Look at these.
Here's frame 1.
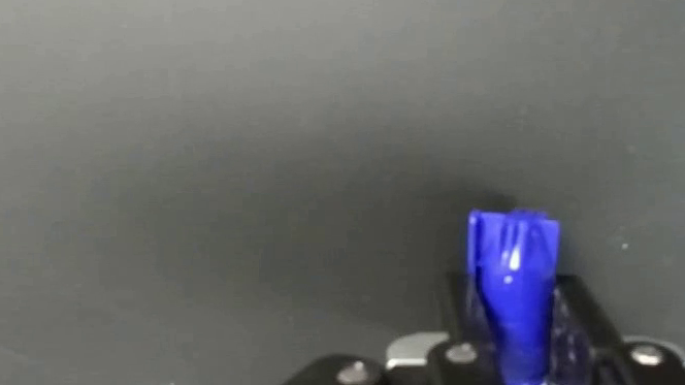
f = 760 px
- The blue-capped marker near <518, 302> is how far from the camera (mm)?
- I'd estimate 158 millimetres.
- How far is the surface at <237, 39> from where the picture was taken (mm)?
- Roughly 166 millimetres from the viewpoint.
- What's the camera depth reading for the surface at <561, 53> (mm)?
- Estimated at 161 millimetres.
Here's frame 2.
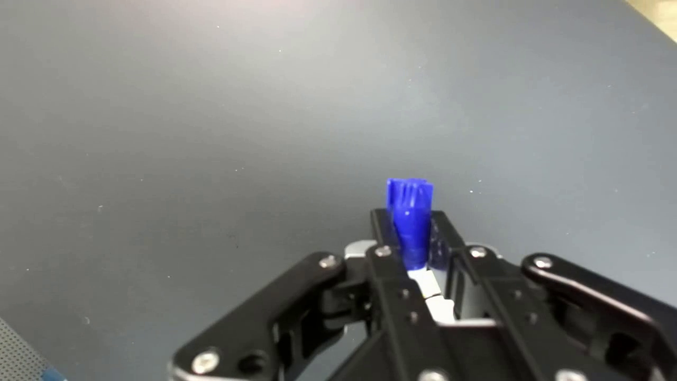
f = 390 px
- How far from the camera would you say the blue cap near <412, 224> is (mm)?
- The depth is 163 millimetres.
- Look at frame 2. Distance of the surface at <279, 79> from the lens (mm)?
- Roughly 397 millimetres.
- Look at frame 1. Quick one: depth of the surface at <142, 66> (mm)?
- Estimated at 170 millimetres.
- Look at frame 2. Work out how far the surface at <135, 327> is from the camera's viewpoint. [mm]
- 449 millimetres from the camera.
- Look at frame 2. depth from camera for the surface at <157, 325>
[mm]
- 444 millimetres.
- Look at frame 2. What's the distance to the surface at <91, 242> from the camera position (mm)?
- About 445 millimetres.
